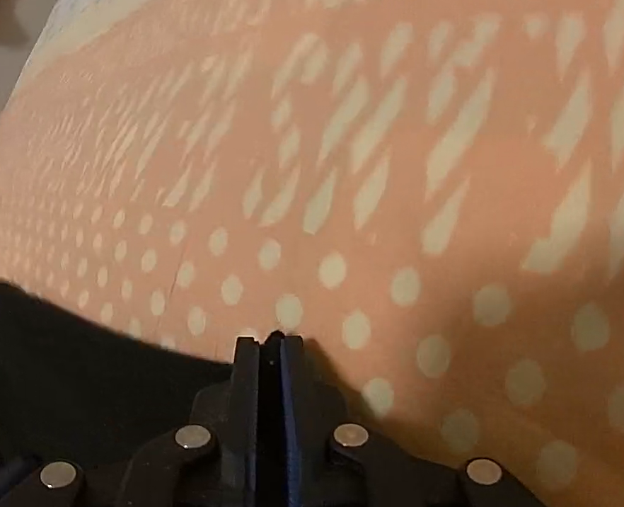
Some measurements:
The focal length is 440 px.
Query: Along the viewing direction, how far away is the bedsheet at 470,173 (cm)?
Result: Relative to the camera, the bedsheet at 470,173 sits at a depth of 12.1 cm.
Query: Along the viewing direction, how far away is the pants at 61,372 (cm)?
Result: Relative to the camera, the pants at 61,372 sits at a depth of 19.1 cm.
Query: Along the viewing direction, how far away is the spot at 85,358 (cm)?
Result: Relative to the camera, the spot at 85,358 sits at a depth of 18.7 cm.
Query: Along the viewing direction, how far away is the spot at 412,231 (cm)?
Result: Relative to the camera, the spot at 412,231 sits at a depth of 12.8 cm.
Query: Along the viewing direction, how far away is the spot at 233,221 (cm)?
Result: Relative to the camera, the spot at 233,221 sits at a depth of 17.2 cm.
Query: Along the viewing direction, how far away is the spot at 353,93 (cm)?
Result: Relative to the camera, the spot at 353,93 sits at a depth of 15.3 cm.
